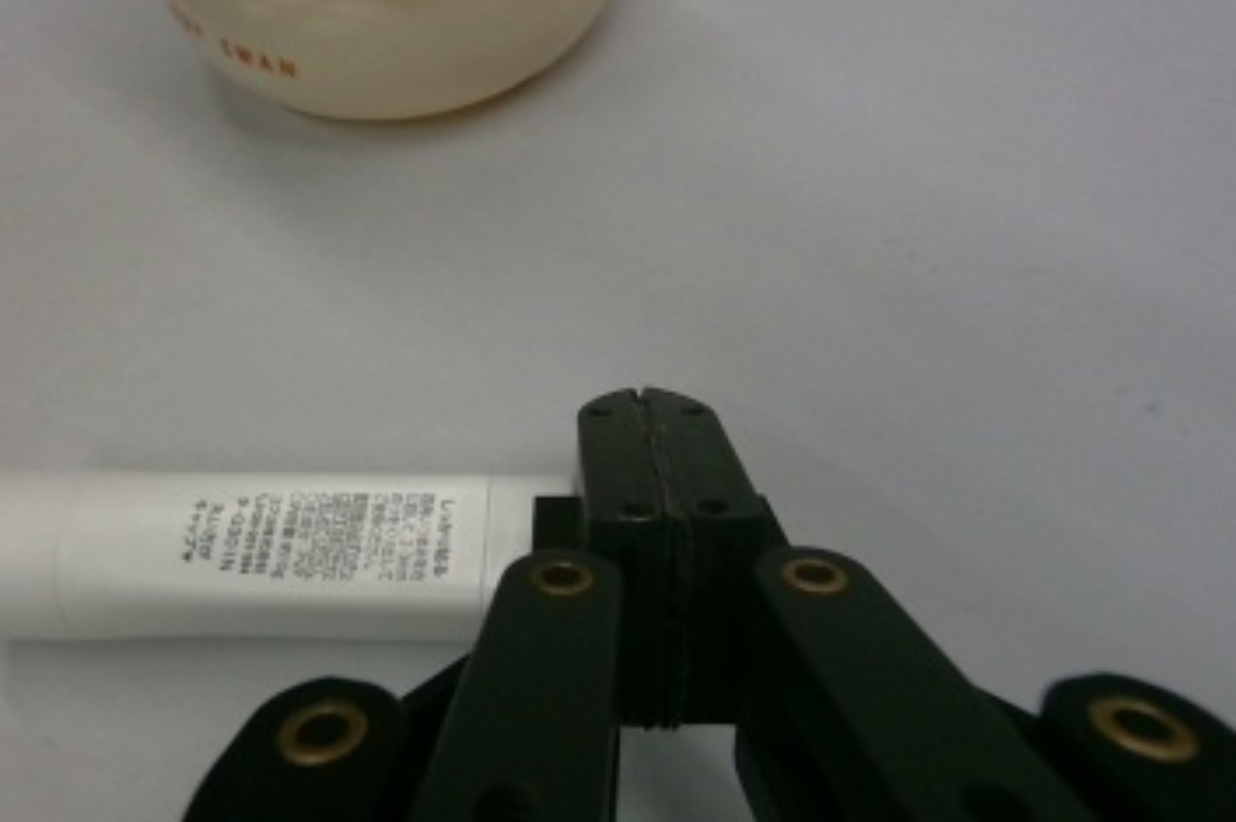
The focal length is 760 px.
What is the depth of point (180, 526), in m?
0.109
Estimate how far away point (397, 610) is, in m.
0.104
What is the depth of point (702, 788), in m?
0.096
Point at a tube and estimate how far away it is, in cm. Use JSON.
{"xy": [215, 550], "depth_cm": 10.8}
